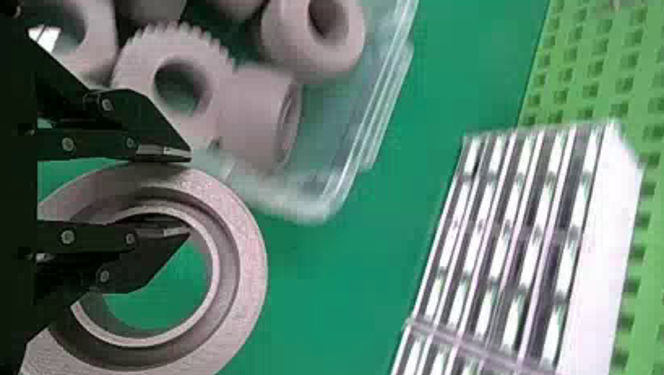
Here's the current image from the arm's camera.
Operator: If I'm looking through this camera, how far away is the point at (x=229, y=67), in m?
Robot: 0.324 m.
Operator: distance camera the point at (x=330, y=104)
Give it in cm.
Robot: 37.7 cm.
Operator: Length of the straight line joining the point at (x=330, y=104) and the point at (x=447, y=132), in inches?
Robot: 11.9 in.
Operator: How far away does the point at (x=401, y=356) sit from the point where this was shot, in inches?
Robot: 20.7 in.
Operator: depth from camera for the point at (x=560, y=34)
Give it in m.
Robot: 0.745 m.
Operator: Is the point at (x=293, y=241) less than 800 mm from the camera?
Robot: Yep.
